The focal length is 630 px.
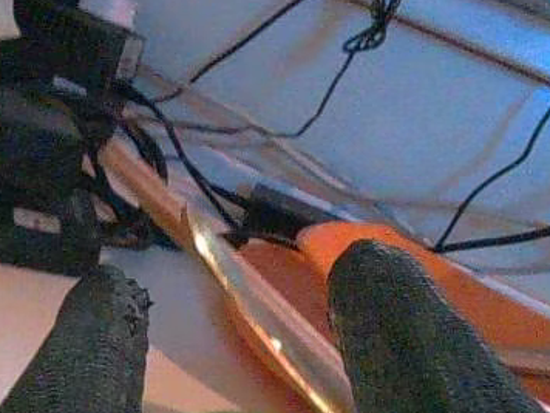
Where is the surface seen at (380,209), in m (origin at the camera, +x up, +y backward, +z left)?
(-0.004, -0.562, -0.090)

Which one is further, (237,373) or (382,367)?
(237,373)

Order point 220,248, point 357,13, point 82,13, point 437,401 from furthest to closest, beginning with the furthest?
point 357,13, point 82,13, point 220,248, point 437,401

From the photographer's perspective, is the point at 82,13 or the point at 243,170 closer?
the point at 82,13

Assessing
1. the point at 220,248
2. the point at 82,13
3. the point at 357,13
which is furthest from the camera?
the point at 357,13

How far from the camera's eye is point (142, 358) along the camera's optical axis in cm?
8.5

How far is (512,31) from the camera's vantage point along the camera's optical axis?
52.2 cm

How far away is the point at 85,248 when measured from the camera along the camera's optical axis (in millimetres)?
327

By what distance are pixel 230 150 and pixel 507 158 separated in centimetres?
23.3

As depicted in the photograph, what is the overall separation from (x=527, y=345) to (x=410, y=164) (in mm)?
200

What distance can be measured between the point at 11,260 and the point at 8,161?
0.178 ft

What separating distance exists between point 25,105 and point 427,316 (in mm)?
280

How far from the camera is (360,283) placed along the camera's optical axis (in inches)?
3.66

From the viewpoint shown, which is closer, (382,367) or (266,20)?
(382,367)

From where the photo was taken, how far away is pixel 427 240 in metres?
0.553

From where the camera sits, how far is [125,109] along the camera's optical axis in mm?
551

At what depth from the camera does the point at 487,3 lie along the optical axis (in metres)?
0.520

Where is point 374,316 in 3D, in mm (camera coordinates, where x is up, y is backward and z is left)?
(-15, -86, -13)

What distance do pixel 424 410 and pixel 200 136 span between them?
1.694 ft

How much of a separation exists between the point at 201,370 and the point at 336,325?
21.4cm

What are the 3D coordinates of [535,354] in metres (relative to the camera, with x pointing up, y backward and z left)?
(-0.083, -0.358, -0.142)

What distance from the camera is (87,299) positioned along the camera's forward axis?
0.085 meters

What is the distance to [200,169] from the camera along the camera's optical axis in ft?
1.841
